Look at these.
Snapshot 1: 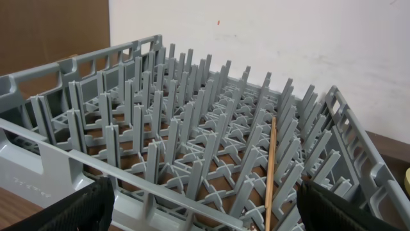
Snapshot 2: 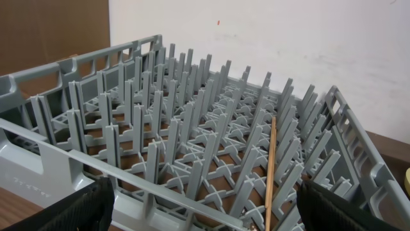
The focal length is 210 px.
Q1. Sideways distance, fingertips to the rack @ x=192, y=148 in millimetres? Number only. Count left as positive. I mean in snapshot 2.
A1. 23

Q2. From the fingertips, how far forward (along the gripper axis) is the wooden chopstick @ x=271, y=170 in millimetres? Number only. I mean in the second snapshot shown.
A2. 183

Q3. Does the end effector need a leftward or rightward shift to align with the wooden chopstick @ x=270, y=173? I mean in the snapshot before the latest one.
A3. right

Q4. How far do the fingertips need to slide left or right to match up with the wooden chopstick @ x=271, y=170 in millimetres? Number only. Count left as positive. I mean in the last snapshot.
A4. -101

